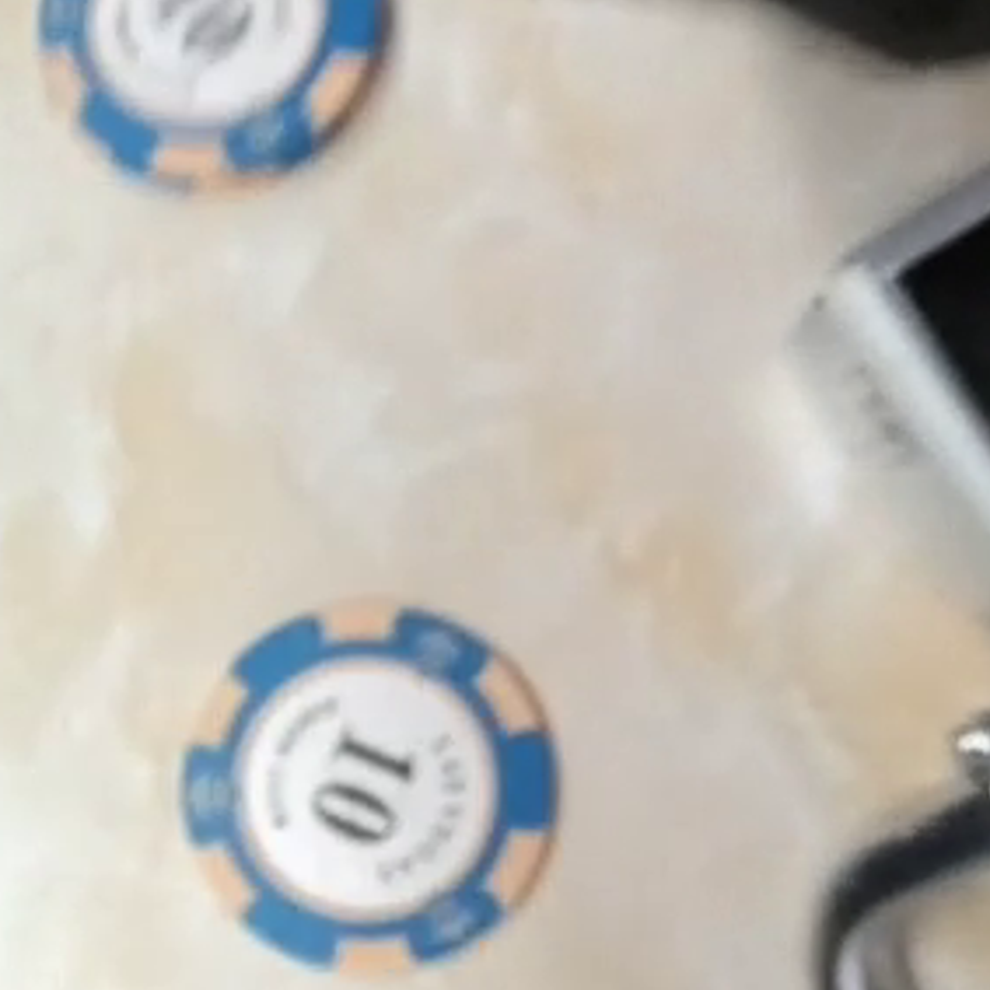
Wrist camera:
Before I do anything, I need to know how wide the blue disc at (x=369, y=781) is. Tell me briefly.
Somewhere near 1.6 inches.
